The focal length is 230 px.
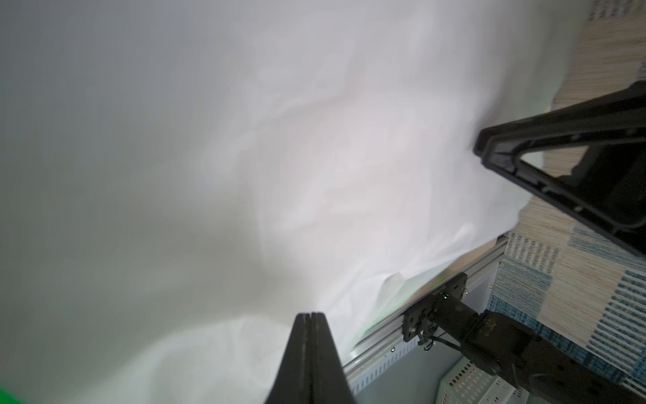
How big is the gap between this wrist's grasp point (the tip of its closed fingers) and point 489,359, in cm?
43.0

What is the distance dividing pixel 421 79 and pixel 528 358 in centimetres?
45.3

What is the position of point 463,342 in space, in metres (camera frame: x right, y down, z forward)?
(0.258, 0.240, 0.397)

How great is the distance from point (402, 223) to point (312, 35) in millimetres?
95

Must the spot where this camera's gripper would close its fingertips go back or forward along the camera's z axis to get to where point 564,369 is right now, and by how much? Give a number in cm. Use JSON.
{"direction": "forward", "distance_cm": 21.9}

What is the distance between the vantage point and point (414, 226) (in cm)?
13.0

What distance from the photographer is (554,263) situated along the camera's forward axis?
525 mm

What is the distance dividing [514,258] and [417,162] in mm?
687

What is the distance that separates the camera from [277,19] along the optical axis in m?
0.071

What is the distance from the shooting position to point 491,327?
384mm

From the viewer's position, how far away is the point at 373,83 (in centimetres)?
8.6

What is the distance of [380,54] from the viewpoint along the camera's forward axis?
0.083m

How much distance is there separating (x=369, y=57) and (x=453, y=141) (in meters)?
0.066

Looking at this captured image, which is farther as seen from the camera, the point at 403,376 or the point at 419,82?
the point at 403,376

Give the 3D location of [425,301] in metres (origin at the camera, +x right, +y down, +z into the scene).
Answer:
(0.205, 0.184, 0.425)

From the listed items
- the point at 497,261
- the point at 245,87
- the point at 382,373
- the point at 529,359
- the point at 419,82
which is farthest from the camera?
the point at 497,261

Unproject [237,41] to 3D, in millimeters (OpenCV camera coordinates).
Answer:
(-24, -45, 69)

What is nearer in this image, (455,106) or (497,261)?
(455,106)

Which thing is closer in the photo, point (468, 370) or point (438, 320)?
point (438, 320)

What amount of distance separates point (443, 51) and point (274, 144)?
81 mm

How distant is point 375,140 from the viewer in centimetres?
9.4

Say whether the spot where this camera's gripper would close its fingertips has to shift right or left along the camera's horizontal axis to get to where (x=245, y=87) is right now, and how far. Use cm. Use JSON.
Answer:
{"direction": "left", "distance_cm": 2.3}

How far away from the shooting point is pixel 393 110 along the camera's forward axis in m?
0.093

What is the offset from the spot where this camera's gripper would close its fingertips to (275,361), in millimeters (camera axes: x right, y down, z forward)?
(-24, 37, 33)

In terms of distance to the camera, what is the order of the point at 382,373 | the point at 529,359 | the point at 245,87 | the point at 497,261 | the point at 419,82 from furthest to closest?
the point at 497,261 > the point at 382,373 > the point at 529,359 > the point at 419,82 > the point at 245,87

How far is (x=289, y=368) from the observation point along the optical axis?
6.6 cm

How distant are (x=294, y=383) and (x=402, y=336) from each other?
0.445 meters
